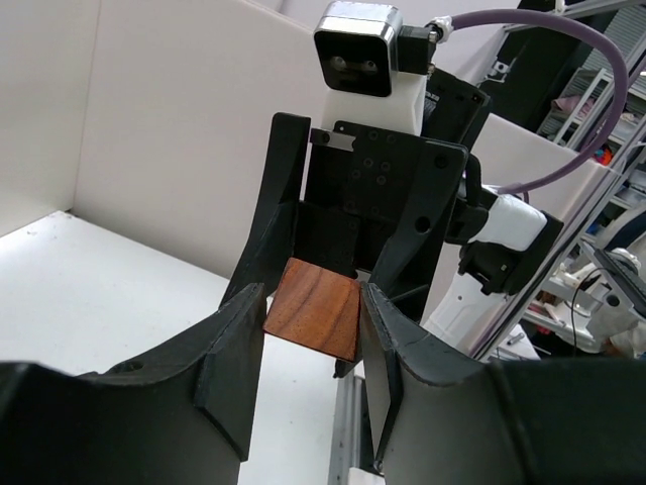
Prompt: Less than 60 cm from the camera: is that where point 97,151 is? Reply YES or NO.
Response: NO

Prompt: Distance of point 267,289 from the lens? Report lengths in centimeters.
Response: 21.9 cm

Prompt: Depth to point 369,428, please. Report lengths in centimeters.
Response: 70.9 cm

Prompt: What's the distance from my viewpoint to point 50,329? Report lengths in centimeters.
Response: 61.4 cm

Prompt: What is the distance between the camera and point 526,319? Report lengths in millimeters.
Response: 1505 mm

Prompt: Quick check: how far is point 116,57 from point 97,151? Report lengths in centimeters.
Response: 20.4 cm

